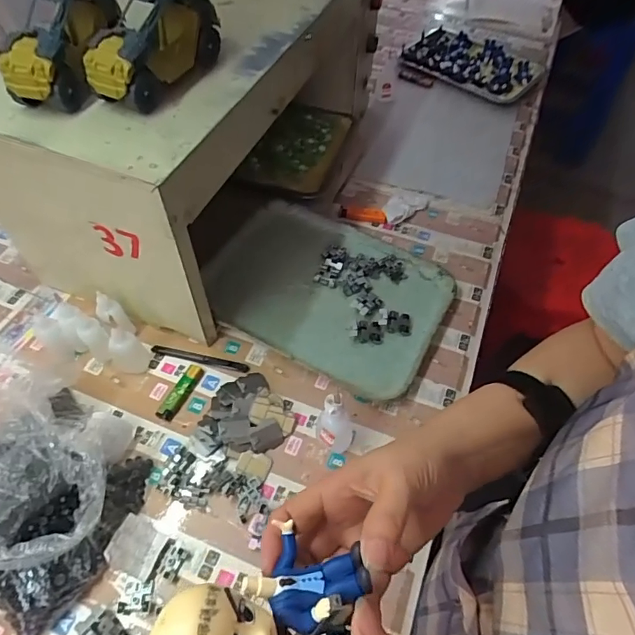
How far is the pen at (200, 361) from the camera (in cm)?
64.2
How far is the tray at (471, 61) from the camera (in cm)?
111.1
